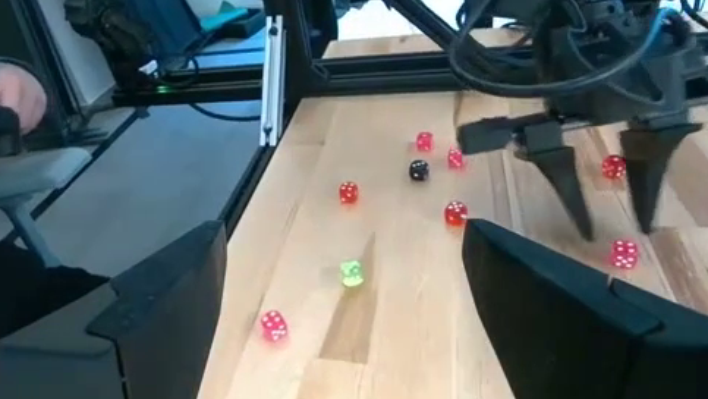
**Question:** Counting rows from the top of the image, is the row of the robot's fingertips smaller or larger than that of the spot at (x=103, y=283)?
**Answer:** smaller

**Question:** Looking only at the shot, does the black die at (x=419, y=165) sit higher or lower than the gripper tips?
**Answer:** higher

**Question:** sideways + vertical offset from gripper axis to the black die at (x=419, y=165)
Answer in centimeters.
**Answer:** right by 9 and down by 10

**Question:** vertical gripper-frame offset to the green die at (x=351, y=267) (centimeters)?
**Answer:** down by 14

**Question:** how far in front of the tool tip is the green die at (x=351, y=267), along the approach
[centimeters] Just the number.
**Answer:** 20

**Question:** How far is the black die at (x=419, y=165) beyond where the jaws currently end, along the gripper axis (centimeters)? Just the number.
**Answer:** 30

